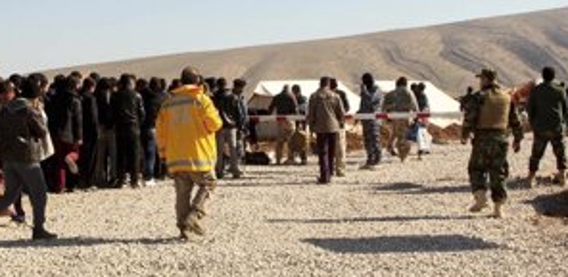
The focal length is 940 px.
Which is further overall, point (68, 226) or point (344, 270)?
point (68, 226)

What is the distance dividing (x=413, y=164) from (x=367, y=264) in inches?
484

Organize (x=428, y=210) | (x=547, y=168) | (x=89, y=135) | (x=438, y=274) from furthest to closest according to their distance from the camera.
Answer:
1. (x=547, y=168)
2. (x=89, y=135)
3. (x=428, y=210)
4. (x=438, y=274)

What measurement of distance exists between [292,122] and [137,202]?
27.5 ft

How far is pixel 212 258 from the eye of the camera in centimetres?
929

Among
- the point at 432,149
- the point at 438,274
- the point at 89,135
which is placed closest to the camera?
the point at 438,274

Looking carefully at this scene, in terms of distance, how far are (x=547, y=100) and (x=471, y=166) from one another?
327 cm

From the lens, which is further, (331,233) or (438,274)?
(331,233)

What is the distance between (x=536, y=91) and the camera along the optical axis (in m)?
15.5

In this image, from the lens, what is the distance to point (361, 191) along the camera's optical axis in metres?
15.6

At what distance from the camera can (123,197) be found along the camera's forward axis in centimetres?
1502

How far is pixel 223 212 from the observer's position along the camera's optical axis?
12.9 metres

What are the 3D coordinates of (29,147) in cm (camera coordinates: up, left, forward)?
(-10, 282, 1022)

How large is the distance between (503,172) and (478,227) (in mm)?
1057

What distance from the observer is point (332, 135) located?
17541 mm

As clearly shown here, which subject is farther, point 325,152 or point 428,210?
point 325,152

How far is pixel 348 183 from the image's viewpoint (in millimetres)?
16962

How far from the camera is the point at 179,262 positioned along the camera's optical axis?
9.07m

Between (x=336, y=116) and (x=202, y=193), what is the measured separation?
733cm

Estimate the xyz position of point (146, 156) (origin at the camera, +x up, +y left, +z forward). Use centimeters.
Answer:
(-35, 261, 1774)

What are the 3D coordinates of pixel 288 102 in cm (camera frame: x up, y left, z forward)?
(82, -9, 2174)

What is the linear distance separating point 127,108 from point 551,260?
28.5 feet

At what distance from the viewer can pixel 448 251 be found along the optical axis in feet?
32.3
